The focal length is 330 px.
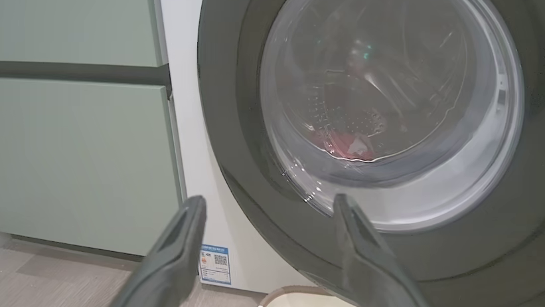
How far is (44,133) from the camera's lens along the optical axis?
2.027 feet

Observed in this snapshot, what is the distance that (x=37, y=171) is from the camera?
0.671 metres

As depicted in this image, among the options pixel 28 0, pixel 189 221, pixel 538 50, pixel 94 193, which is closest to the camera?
pixel 189 221

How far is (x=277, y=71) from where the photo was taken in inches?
19.13

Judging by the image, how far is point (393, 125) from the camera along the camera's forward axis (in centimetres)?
50.1

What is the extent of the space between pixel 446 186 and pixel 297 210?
0.237 metres

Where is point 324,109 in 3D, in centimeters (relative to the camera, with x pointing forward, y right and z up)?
(51.7, 8.1, 7.0)

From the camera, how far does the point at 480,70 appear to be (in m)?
0.421

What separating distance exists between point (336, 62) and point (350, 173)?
18.3 cm

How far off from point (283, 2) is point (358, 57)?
12.8cm

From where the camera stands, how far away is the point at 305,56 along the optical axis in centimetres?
47.5

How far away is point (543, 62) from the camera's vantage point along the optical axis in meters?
0.372

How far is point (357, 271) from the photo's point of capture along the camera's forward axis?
8.0 centimetres

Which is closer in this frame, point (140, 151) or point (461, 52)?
point (461, 52)

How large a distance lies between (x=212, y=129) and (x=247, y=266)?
32.3 cm

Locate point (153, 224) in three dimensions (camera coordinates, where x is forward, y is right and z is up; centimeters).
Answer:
(67.3, -24.6, -14.6)

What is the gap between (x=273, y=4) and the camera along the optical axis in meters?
0.426

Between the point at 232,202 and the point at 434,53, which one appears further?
the point at 232,202

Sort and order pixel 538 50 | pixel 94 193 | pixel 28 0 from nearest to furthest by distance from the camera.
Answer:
pixel 538 50, pixel 28 0, pixel 94 193

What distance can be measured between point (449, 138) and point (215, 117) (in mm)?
348

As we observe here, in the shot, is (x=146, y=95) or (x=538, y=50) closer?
(x=538, y=50)

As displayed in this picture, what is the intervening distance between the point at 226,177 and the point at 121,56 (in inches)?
9.66

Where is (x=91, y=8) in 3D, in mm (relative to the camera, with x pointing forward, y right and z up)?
(476, -261, 210)
